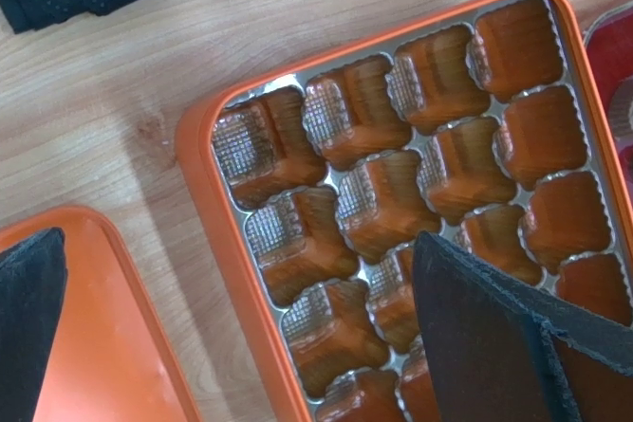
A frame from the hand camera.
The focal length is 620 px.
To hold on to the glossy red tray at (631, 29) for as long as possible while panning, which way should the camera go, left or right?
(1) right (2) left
1
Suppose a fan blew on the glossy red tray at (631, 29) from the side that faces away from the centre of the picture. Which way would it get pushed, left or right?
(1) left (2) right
1
